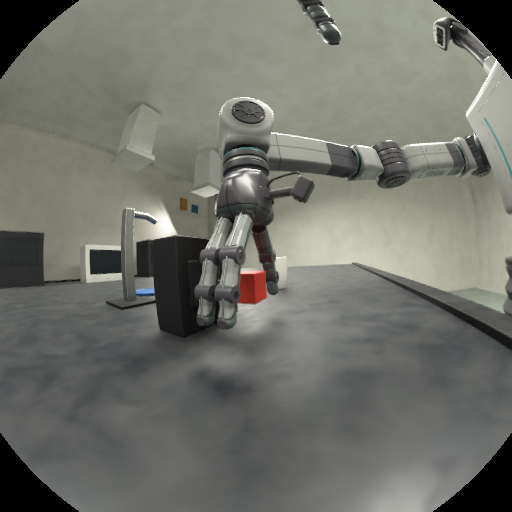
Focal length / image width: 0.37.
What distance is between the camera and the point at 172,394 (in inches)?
3.63

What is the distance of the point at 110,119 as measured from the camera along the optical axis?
64.27 inches

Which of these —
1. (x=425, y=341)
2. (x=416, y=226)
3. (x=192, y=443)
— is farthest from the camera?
(x=416, y=226)

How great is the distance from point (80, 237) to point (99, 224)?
1.398 ft

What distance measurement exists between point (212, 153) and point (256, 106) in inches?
136.67

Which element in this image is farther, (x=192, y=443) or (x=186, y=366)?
(x=186, y=366)

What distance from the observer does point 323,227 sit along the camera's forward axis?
12.804 feet

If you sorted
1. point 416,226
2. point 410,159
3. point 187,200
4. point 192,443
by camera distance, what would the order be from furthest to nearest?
point 187,200 → point 416,226 → point 410,159 → point 192,443

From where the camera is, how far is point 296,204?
414.9 centimetres

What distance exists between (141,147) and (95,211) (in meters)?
1.516

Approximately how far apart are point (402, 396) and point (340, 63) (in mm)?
2657

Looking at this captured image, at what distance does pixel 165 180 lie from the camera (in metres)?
3.736

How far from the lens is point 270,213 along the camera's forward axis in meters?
0.223

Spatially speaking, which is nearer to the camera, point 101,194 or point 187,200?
point 101,194

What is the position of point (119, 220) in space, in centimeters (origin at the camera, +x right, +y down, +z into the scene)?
(-247.4, -64.3, 272.9)

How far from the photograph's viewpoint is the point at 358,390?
0.085m

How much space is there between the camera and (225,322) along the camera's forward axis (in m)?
0.141

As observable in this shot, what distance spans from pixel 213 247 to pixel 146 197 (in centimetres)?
400.6

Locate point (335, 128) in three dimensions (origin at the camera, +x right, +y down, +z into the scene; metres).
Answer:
(1.352, -2.169, 2.473)

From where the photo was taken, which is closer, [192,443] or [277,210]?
[192,443]

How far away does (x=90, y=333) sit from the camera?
16.3 cm

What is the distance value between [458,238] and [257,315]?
5172 millimetres

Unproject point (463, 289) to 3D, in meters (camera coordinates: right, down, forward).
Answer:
(4.838, 0.781, 2.361)
